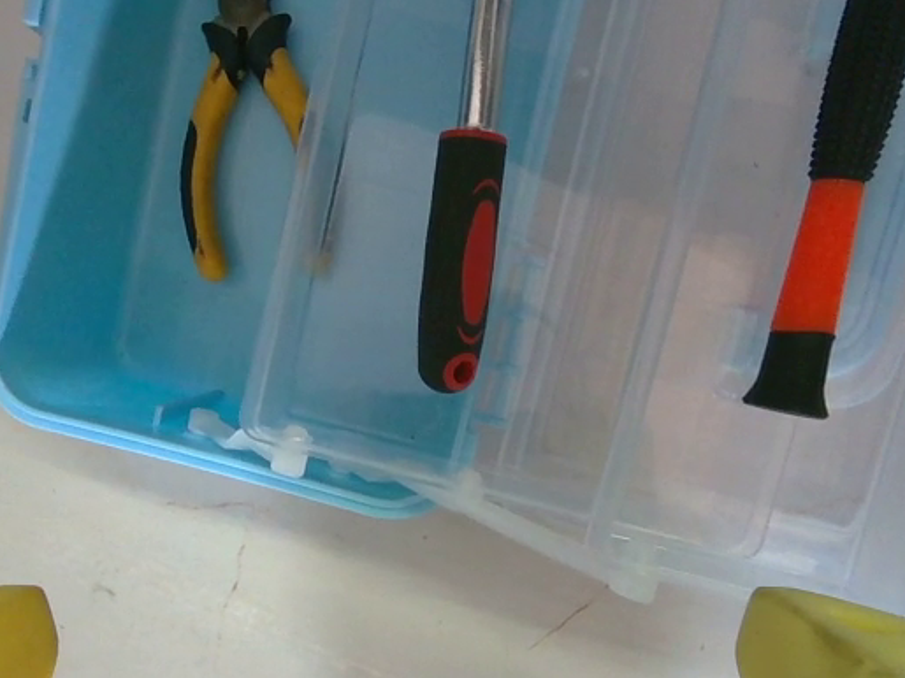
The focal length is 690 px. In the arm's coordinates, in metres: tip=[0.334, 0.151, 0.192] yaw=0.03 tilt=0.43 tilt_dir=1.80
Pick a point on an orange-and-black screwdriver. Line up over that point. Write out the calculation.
Orange-and-black screwdriver: at (876, 37)
Spot straight below the gripper: (424, 493)
Gap right in the image ~ 0.090 m
Gap up in the image ~ 0.098 m
Image right, in the arm's axes = (cos(yaw), sin(yaw)) = (cos(0.03), sin(0.03)) = (1.000, 0.030)
Image up, in the arm's axes = (-sin(yaw), cos(yaw)) = (-0.030, 1.000)
Move = gap right * image right + gap up * image up = 0.090 * (1.000, 0.030) + 0.098 * (-0.030, 1.000) = (0.087, 0.101) m
Goal = tip + move = (0.334, 0.151) + (0.087, 0.101) = (0.421, 0.252) m
Distance to move = sqrt(0.087**2 + 0.101**2) = 0.133 m
Lined up before the move (within 0.02 m)? 0.133 >= 0.02, so no
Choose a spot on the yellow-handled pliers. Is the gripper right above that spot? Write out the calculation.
Yellow-handled pliers: at (246, 37)
Spot straight below the gripper: (424, 493)
Gap right in the image ~ -0.070 m
Gap up in the image ~ 0.151 m
Image right, in the arm's axes = (cos(yaw), sin(yaw)) = (cos(0.03), sin(0.03)) = (1.000, 0.030)
Image up, in the arm's axes = (-sin(yaw), cos(yaw)) = (-0.030, 1.000)
Move = gap right * image right + gap up * image up = -0.070 * (1.000, 0.030) + 0.151 * (-0.030, 1.000) = (-0.075, 0.149) m
Goal = tip + move = (0.334, 0.151) + (-0.075, 0.149) = (0.259, 0.300) m
Distance to move = sqrt((-0.075)**2 + 0.149**2) = 0.167 m
Lined up (within 0.02 m)? 0.167 >= 0.02, so no
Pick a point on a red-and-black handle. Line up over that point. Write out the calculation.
Red-and-black handle: at (470, 155)
Spot straight below the gripper: (424, 493)
Gap right in the image ~ 0.011 m
Gap up in the image ~ 0.085 m
Image right, in the arm's axes = (cos(yaw), sin(yaw)) = (cos(0.03), sin(0.03)) = (1.000, 0.030)
Image up, in the arm's axes = (-sin(yaw), cos(yaw)) = (-0.030, 1.000)
Move = gap right * image right + gap up * image up = 0.011 * (1.000, 0.030) + 0.085 * (-0.030, 1.000) = (0.008, 0.085) m
Goal = tip + move = (0.334, 0.151) + (0.008, 0.085) = (0.342, 0.236) m
Distance to move = sqrt(0.008**2 + 0.085**2) = 0.085 m
Lined up before the move (within 0.02 m)? 0.085 >= 0.02, so no
